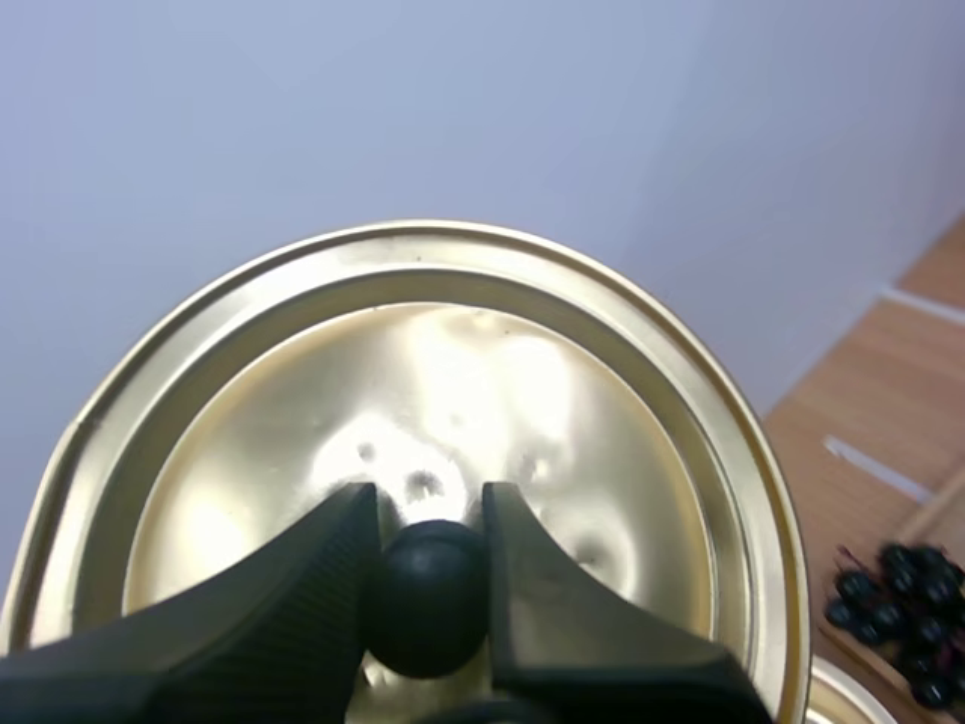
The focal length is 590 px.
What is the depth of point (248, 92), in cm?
23.1
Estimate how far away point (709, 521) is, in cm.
14.0
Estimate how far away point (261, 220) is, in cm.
25.3
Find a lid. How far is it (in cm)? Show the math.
Position in the image: (454, 347)
Endpoints: (75, 421), (784, 487)
Span in the image = √((784 − 75)² + (487 − 421)²) = 712 px
Actual span ≈ 16.1 cm
Depth = focal length × actual span / span in the image = 590 × 16.1 / 712 = 13.3 cm
